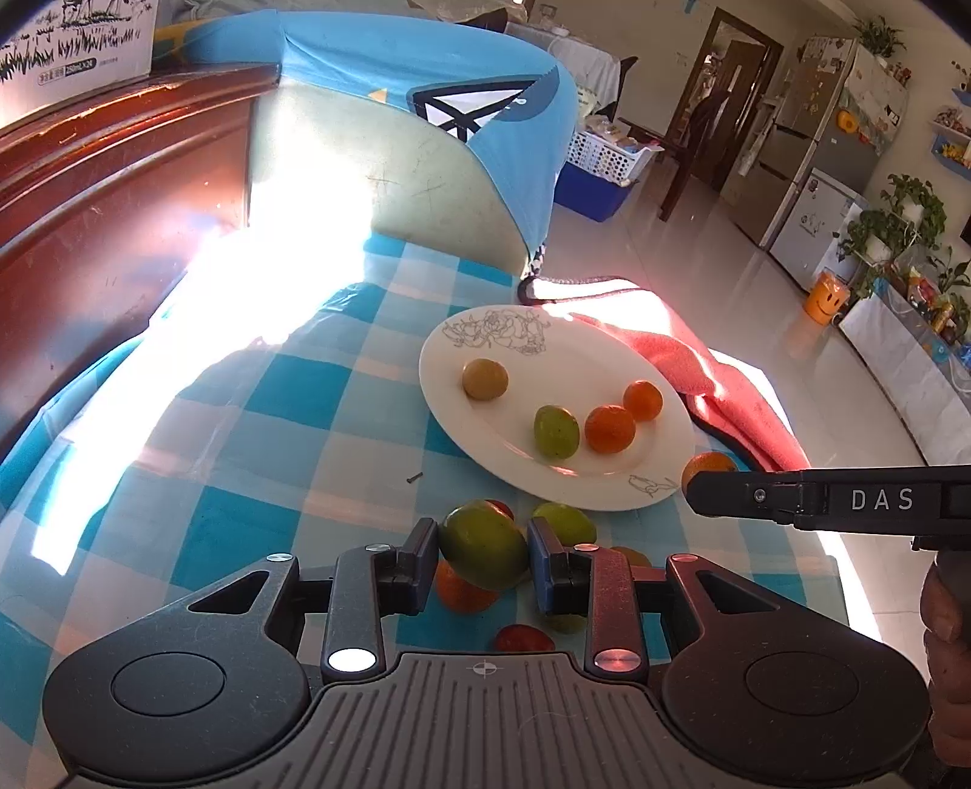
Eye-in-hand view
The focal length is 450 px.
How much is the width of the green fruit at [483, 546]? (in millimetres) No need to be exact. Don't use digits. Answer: twenty-five millimetres
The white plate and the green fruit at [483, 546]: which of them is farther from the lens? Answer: the white plate
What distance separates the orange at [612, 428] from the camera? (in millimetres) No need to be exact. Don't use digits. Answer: two hundred eighty-four millimetres
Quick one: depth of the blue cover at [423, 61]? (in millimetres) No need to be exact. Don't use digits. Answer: three hundred twelve millimetres
